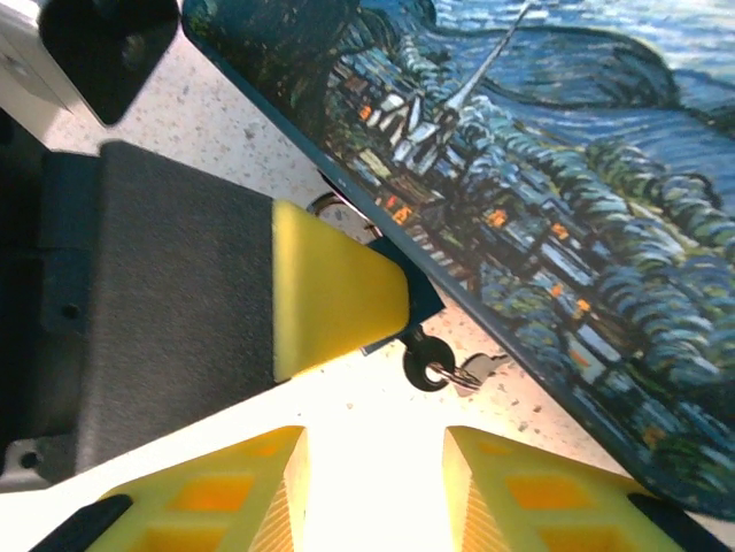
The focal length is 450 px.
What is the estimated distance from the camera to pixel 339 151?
9.3 cm

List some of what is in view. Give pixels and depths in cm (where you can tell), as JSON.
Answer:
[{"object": "rectangular printed box", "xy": [551, 151], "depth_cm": 7.2}, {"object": "counter", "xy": [196, 115], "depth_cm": 24.0}, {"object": "key", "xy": [427, 366]}]

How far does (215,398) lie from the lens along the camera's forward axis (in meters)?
0.08

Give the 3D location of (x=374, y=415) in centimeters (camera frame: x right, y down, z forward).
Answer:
(0.2, 4.8, 16.0)

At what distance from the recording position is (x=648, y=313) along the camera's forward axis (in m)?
0.06

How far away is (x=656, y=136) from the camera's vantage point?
0.06 metres

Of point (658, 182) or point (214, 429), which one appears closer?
point (658, 182)

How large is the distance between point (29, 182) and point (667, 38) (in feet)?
0.37

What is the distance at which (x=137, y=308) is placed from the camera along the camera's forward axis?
0.08 metres

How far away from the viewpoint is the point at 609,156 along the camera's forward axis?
2.64 inches

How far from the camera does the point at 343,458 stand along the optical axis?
0.537 ft

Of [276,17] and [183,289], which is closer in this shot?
[183,289]

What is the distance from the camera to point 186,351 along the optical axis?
78 mm

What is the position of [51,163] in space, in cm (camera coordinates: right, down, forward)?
(-6.2, -2.3, 8.6)

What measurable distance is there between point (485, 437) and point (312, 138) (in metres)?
0.07

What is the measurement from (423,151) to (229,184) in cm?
3.8

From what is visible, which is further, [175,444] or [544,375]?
[175,444]

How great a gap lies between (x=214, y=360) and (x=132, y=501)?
0.96 inches
